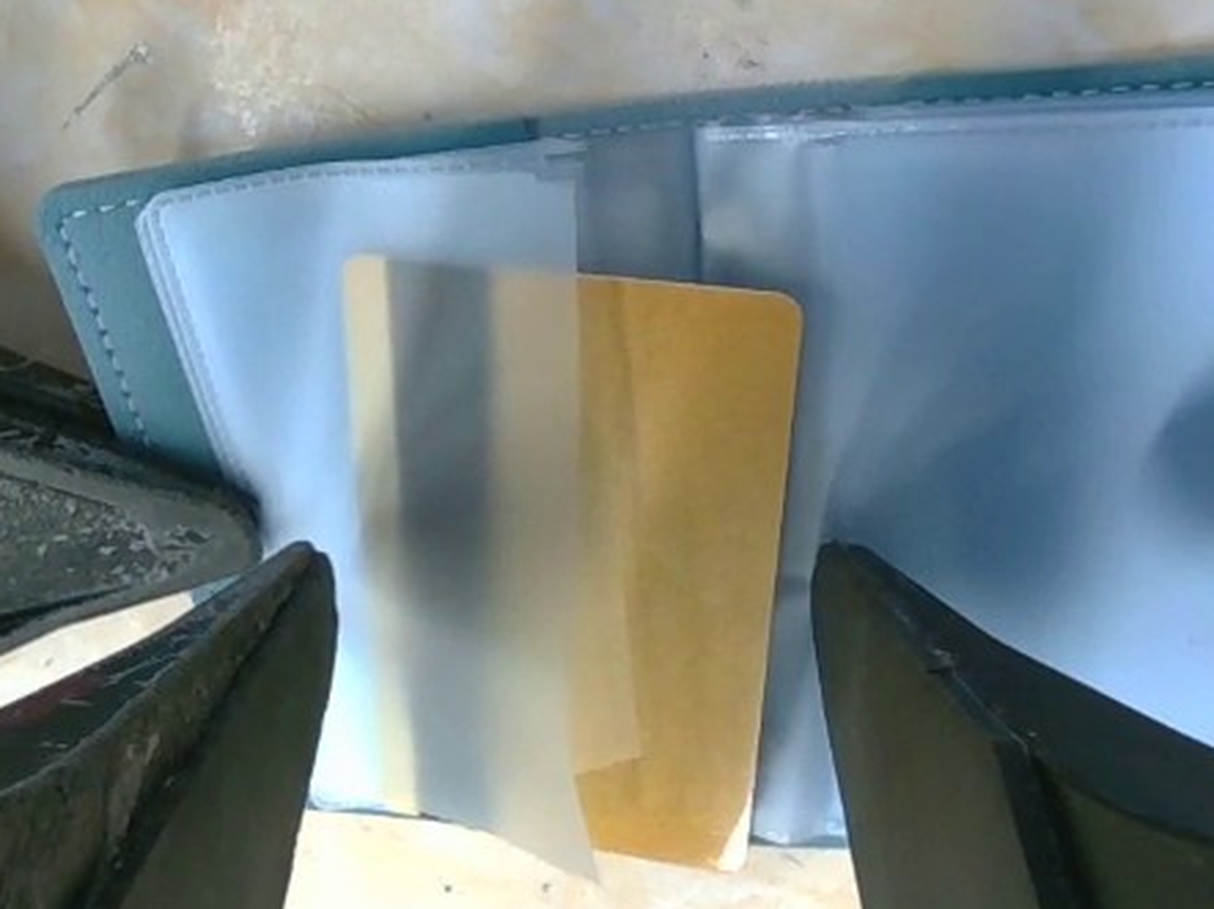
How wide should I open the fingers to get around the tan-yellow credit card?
0.052 m.

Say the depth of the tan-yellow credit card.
0.140 m.

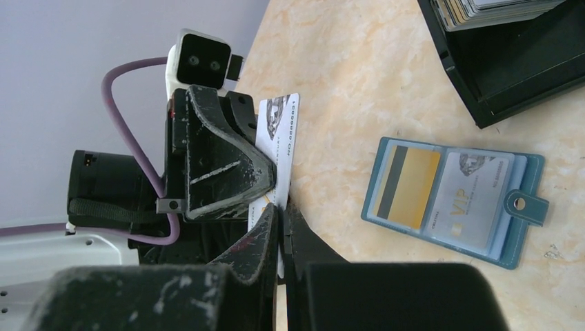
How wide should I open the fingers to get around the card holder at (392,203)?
0.099 m.

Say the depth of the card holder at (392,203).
0.340 m.

